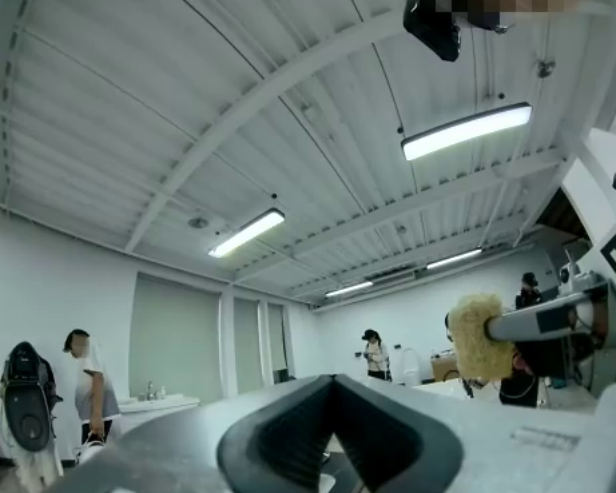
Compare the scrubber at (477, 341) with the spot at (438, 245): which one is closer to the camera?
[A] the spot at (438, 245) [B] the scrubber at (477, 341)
B
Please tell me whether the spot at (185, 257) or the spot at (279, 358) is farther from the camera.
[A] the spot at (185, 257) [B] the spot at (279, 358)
B
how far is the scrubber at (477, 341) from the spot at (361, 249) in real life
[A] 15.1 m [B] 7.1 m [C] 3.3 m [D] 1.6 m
C
